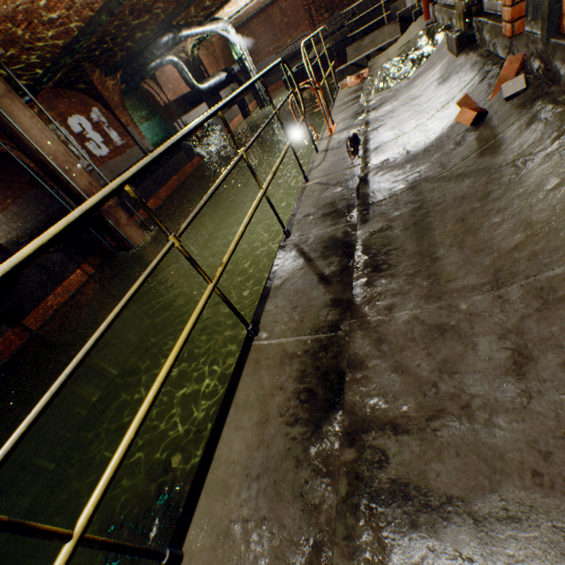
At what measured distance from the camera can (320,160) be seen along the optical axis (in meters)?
4.21

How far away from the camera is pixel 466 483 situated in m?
0.93

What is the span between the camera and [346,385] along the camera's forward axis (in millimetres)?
1399

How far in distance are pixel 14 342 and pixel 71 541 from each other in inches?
414

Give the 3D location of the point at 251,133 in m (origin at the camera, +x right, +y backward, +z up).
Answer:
(-2.62, -23.59, 12.42)

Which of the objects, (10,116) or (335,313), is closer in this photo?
(335,313)

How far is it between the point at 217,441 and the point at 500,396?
4.63 feet

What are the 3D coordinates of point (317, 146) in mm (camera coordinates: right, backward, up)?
(589, -4773, 2305)

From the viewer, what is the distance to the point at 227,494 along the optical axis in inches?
55.1

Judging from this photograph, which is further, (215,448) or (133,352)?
(133,352)

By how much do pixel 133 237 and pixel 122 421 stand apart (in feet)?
20.8

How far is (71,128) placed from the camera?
42.9ft

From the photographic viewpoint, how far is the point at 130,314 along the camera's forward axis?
38.0 ft

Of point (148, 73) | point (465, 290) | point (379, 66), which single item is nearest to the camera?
point (465, 290)

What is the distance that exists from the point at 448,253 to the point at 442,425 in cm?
95

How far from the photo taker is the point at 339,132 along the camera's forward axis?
15.5 feet

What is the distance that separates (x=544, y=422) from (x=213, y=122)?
22.0m

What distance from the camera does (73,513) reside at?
25.7 feet

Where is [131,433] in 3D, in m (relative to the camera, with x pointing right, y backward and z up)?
(-0.64, -1.20, -0.64)

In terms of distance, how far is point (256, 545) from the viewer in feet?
3.93

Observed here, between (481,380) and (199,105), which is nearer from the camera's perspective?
(481,380)

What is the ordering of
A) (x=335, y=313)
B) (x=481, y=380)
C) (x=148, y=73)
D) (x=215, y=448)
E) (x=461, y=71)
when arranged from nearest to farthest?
(x=481, y=380), (x=215, y=448), (x=335, y=313), (x=461, y=71), (x=148, y=73)

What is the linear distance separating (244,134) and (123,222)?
1610 cm
